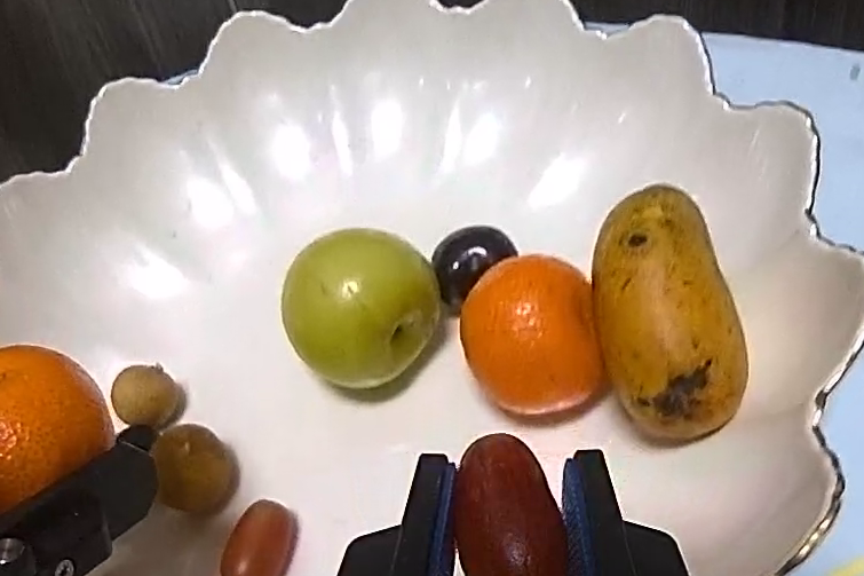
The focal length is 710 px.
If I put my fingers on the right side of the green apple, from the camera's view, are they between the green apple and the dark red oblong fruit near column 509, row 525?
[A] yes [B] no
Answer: A
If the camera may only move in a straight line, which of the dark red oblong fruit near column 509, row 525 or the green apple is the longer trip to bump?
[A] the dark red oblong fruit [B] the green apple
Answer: B
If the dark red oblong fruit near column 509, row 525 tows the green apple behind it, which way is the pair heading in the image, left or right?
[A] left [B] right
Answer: B
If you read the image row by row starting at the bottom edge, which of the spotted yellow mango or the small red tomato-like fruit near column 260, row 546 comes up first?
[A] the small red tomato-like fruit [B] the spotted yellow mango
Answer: A
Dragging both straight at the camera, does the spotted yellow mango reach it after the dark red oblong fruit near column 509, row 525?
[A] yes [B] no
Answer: A
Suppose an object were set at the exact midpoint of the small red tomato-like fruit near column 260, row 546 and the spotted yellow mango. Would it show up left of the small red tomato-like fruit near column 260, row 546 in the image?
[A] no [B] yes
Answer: A
